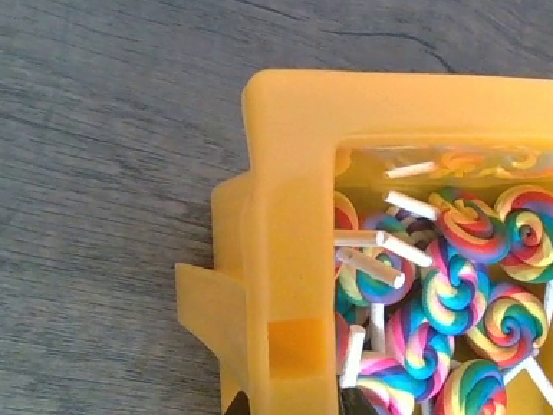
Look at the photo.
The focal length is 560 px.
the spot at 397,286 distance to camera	130 mm.
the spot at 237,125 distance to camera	148 mm.
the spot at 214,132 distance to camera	146 mm.
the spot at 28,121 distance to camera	133 mm.
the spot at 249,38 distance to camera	151 mm.
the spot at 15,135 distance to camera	132 mm.
